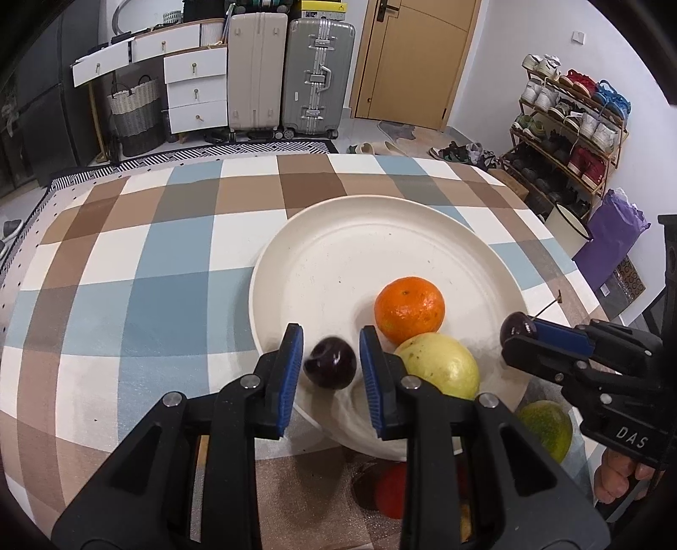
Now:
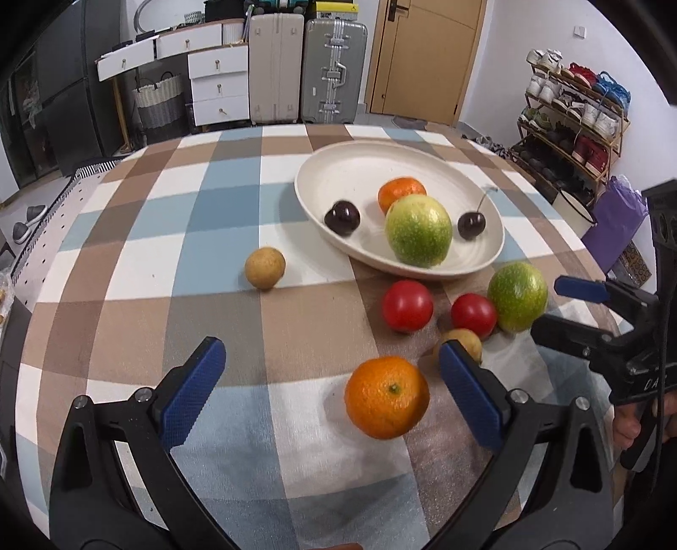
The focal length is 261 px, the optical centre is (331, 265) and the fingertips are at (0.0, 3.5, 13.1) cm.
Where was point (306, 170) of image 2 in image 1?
[274, 252]
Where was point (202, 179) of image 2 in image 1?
[140, 256]
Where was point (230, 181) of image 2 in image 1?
[172, 262]
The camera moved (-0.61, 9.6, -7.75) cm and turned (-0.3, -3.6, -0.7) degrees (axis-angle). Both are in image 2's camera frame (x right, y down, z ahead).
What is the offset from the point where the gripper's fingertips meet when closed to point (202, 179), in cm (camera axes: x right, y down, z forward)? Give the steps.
Same point in image 1: (140, 256)
Lens distortion: too large to triangulate
Depth ≈ 28.5 cm
Right of the camera ≈ -16.1 cm
Down from the camera ≈ -10.8 cm
From the fingertips = (right, down, depth) - fingertips = (-16.1, -10.8, 28.5) - (0.0, 3.5, 13.1) = (-16.1, -14.3, 15.4) cm
Between the fingers? no
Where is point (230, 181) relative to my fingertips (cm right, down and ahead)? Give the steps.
Same point in image 1: (172, 262)
Lens distortion: too large to triangulate
Depth ≈ 28.4 cm
Right of the camera ≈ -12.1 cm
Down from the camera ≈ -10.1 cm
From the fingertips = (right, down, depth) - fingertips = (-12.1, -10.1, 28.4) - (0.0, 3.5, 13.1) = (-12.1, -13.6, 15.3) cm
Between the fingers? no
